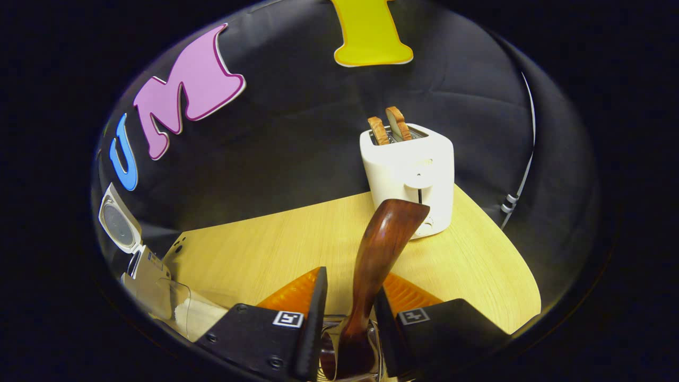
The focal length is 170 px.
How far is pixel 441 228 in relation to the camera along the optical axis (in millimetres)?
238

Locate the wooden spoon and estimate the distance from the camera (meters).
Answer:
[380, 244], 0.097 meters

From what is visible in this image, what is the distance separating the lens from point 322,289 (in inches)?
4.09

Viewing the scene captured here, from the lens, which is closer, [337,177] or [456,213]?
[456,213]

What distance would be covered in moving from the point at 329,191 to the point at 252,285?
0.301 metres

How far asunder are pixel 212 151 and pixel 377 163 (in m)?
0.343

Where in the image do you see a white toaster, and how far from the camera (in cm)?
(408, 170), 17.9 cm

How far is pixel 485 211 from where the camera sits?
1.286 feet

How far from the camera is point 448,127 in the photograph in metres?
0.302

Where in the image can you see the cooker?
(136,265)

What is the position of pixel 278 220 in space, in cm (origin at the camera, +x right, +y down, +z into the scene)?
(-16.4, 7.3, 42.5)

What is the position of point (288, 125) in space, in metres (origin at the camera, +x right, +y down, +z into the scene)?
(-0.100, -0.154, 0.291)

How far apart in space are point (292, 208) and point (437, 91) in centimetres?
48.9

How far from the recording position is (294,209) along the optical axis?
44.8cm

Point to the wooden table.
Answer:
[276, 239]

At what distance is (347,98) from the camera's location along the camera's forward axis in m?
0.273

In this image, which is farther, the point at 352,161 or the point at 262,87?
the point at 352,161

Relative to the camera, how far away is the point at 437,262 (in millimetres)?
206

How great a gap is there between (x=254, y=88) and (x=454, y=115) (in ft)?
1.361

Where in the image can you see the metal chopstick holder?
(330,348)

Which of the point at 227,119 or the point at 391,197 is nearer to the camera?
the point at 391,197

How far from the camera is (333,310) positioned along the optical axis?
0.609 feet
